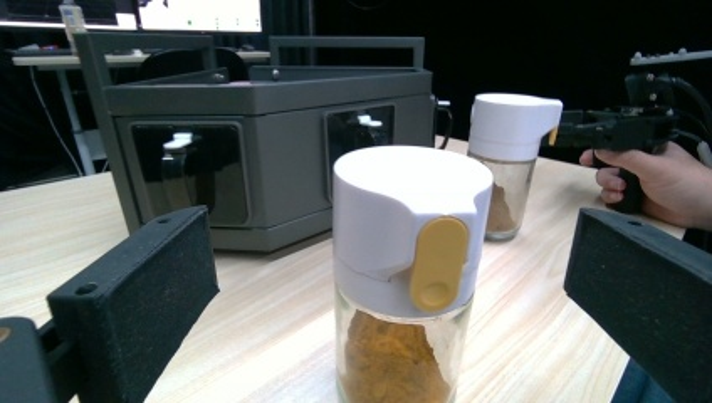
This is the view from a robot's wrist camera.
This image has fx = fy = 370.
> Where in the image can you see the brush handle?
No brush handle in view, so I can't say.
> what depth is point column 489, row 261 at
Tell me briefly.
Point column 489, row 261 is at a depth of 30.7 centimeters.
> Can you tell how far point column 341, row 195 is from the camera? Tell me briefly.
Measured from the camera, point column 341, row 195 is 12.9 centimeters away.
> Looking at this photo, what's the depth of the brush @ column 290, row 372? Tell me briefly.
I can't answer that: there isn't a brush in the photo.
